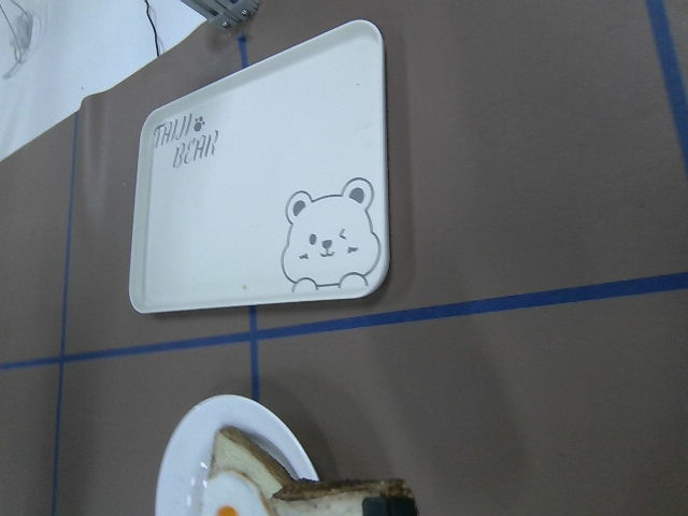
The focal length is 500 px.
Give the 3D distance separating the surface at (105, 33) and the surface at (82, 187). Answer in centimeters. 45.0 centimeters
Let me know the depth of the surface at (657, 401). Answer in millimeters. 304 millimeters
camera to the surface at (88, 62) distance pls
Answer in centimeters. 105.4 centimeters
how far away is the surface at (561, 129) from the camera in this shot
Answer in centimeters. 36.3 centimeters
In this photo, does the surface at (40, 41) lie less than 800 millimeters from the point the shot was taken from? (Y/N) N
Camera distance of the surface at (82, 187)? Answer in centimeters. 77.3 centimeters
